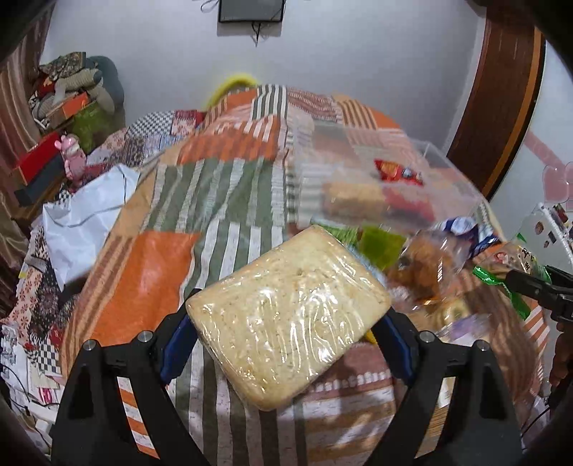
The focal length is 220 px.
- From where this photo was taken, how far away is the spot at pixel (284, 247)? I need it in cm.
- 9.5 cm
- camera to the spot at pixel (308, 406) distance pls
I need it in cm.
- 11.6 cm
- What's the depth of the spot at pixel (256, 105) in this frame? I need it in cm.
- 54.5 cm
